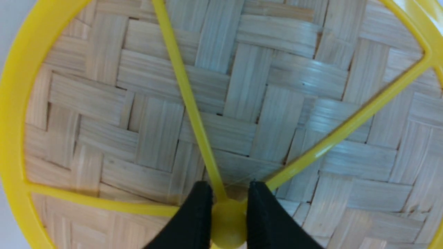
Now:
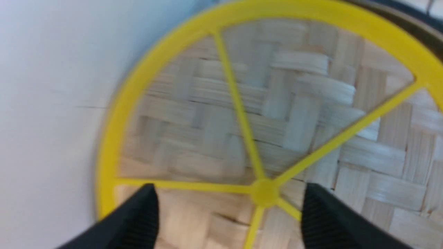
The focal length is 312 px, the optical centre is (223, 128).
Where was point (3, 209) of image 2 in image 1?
out of view
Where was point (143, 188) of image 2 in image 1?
on the gripper
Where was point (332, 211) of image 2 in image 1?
on the gripper
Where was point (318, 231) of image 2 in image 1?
on the gripper
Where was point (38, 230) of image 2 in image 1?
out of view
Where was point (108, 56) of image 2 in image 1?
out of view
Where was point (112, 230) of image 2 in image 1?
on the gripper
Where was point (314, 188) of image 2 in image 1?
on the gripper
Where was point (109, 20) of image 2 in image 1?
out of view
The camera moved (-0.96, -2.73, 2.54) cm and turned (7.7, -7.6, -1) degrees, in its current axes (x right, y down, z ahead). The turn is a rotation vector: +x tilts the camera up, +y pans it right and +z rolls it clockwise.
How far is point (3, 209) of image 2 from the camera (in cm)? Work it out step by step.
Same point in image 1: out of view, so can't triangulate
Estimated depth ≈ 16.1 cm
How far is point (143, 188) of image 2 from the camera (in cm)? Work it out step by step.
Same point in image 1: it moves with the camera, so can't triangulate
Estimated depth ≈ 10.7 cm
